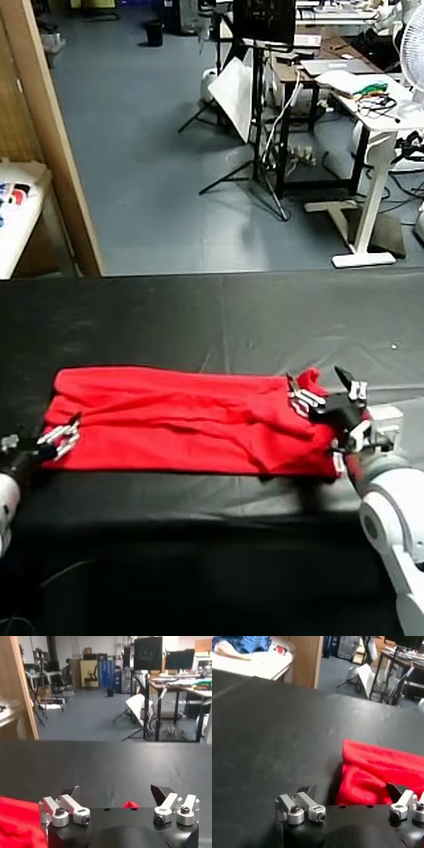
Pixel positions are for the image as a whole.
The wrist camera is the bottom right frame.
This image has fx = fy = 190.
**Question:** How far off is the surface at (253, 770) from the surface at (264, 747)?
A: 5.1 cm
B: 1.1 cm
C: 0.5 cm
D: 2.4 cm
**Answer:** A

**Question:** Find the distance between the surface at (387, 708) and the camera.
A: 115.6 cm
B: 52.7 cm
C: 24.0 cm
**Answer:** B

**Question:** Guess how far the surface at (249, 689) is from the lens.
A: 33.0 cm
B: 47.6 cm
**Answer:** B

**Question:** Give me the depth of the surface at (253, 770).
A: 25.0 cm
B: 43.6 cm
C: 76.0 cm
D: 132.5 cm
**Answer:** A

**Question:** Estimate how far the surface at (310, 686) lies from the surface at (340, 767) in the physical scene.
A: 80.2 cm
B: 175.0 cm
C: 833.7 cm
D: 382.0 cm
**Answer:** A

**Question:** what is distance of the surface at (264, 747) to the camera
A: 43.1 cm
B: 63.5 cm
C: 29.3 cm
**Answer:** C

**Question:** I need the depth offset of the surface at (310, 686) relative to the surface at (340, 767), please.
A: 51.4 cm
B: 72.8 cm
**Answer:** B

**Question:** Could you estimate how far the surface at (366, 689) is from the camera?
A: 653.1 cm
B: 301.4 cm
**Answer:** B

